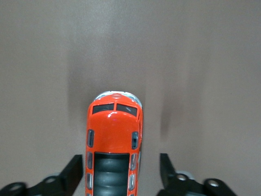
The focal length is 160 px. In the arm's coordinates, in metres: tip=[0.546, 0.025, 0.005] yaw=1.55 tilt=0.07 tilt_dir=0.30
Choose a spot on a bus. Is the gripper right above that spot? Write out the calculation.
Bus: pixel (120, 163)
Spot straight below the gripper: (121, 159)
Gap right in the image: about 0.002 m
Gap up in the image: about 0.019 m (measured in the arm's xy plane; from this camera angle, the point appears below the landing spot)
Image right, in the arm's axes = (cos(yaw), sin(yaw)) = (cos(1.55), sin(1.55)) = (0.021, 1.000)
Image up, in the arm's axes = (-sin(yaw), cos(yaw)) = (-1.000, 0.021)
Move = gap right * image right + gap up * image up = 0.002 * (0.021, 1.000) + 0.019 * (-1.000, 0.021) = (-0.019, 0.002) m
New position = tip + move = (0.546, 0.025) + (-0.019, 0.002) = (0.527, 0.027) m
Length of the move = sqrt((-0.019)^2 + 0.002^2) = 0.019 m
Lined up (within 0.02 m)? 0.019 < 0.02, so yes
